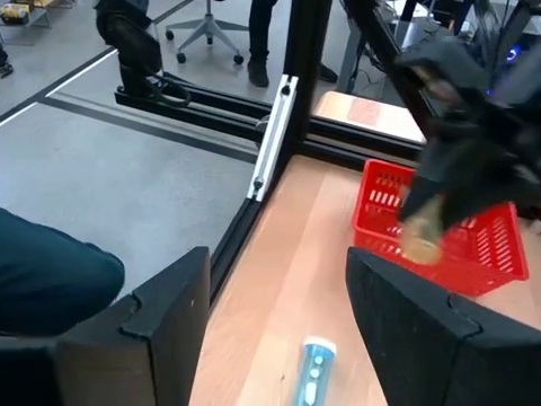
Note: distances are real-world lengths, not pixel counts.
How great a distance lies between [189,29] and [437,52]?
9.444 feet

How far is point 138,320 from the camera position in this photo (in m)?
0.063

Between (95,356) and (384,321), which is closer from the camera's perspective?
(95,356)

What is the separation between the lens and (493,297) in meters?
0.372

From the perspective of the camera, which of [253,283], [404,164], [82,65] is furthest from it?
[82,65]

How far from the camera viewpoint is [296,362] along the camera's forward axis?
12.11 inches

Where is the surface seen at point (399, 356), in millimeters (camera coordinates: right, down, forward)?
(27, 33, 79)

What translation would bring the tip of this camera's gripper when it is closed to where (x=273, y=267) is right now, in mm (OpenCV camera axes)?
(-2, 48, 263)

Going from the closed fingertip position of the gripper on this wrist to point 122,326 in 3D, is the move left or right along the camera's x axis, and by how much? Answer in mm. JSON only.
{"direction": "left", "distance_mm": 29}

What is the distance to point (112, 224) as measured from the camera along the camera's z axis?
144.8cm

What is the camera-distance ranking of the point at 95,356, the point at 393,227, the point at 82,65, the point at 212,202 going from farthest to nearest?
the point at 82,65 → the point at 212,202 → the point at 393,227 → the point at 95,356

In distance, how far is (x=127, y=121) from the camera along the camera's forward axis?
76.90 inches

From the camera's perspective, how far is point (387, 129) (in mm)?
562

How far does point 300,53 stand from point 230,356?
323mm

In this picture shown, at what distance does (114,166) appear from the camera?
1.697 meters

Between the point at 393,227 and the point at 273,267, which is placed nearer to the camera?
the point at 273,267

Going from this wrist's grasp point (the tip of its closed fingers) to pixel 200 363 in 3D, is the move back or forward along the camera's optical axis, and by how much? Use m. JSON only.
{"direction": "forward", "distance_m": 0.190}

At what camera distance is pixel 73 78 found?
224.4cm

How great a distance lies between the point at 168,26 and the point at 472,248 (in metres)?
2.896

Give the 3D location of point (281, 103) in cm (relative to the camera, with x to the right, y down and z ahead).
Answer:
(1.2, -11.9, 43.7)

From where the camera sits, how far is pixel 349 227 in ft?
1.380

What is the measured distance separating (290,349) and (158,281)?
26.3 centimetres

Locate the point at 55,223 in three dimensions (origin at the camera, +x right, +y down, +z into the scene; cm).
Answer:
(-87.4, 8.4, 143.1)

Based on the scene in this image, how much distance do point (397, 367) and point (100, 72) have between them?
2.655 m

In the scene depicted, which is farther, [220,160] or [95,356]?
[220,160]

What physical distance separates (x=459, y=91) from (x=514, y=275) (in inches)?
6.92

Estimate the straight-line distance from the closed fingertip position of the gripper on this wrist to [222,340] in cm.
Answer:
23.4
